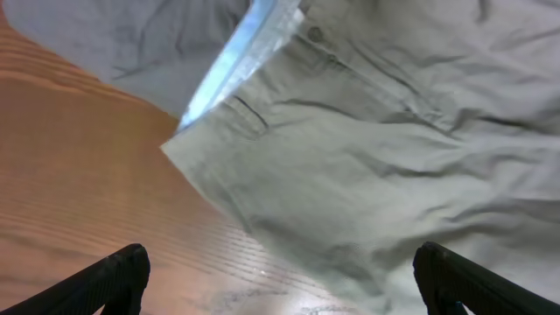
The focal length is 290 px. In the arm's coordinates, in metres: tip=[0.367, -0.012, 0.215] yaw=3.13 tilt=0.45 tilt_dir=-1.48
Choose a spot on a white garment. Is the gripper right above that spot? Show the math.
White garment: at (378, 150)
Going straight down, the gripper lands at: (291, 185)
Gap right in the picture ≈ 0.095 m
Gap up in the picture ≈ 0.040 m
Picture right, in the arm's axes = (cos(yaw), sin(yaw)) = (cos(3.13), sin(3.13)) = (-1.000, 0.012)
Picture up, in the arm's axes = (-sin(yaw), cos(yaw)) = (-0.012, -1.000)
Move = gap right * picture right + gap up * picture up = 0.095 * (-1.000, 0.012) + 0.040 * (-0.012, -1.000) = (-0.095, -0.039) m
Target = tip + move = (0.367, -0.012) + (-0.095, -0.039) = (0.272, -0.051) m
Distance to move = sqrt((-0.095)^2 + (-0.039)^2) = 0.103 m
Lined up (within 0.02 m)? 0.103 >= 0.02, so no
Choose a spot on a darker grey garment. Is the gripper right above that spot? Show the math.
Darker grey garment: at (146, 43)
Going straight down, the gripper lands at: (291, 185)
Gap right in the picture ≈ -0.151 m
Gap up in the picture ≈ 0.148 m
Picture right, in the arm's axes = (cos(yaw), sin(yaw)) = (cos(3.13), sin(3.13)) = (-1.000, 0.012)
Picture up, in the arm's axes = (-sin(yaw), cos(yaw)) = (-0.012, -1.000)
Move = gap right * picture right + gap up * picture up = -0.151 * (-1.000, 0.012) + 0.148 * (-0.012, -1.000) = (0.149, -0.150) m
Target = tip + move = (0.367, -0.012) + (0.149, -0.150) = (0.516, -0.162) m
Distance to move = sqrt(0.149^2 + (-0.150)^2) = 0.211 m
Lined up (within 0.02 m)? 0.211 >= 0.02, so no
